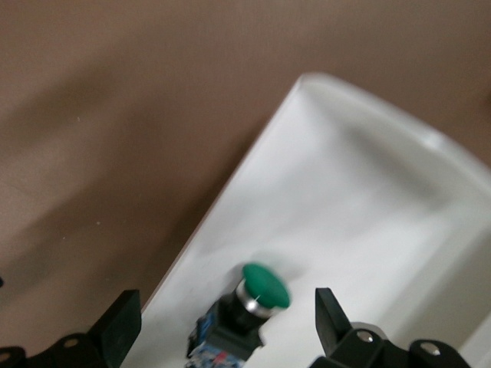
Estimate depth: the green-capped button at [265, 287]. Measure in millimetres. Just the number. 187
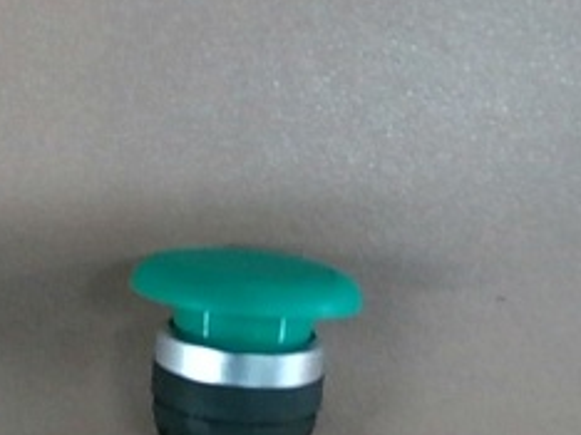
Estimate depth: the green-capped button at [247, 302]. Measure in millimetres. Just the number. 159
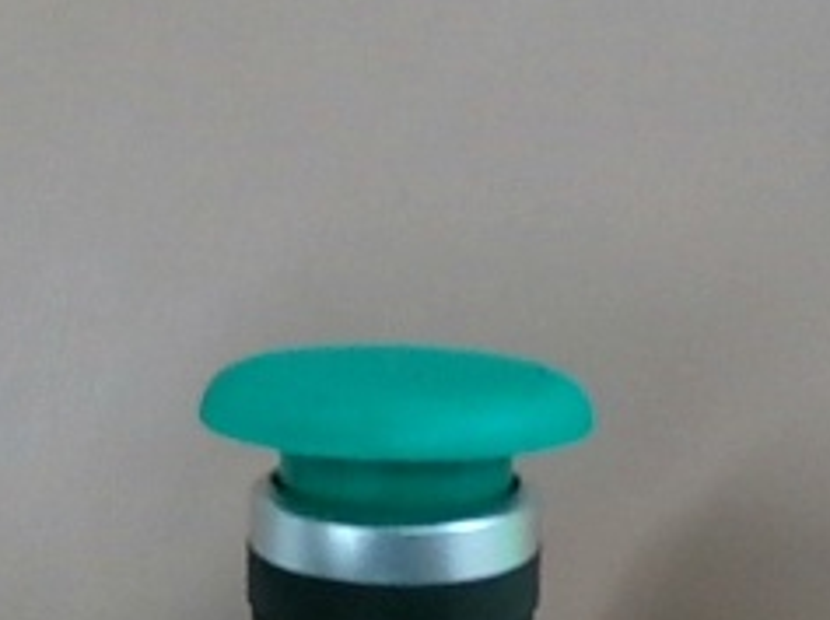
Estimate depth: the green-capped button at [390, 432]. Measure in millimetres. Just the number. 129
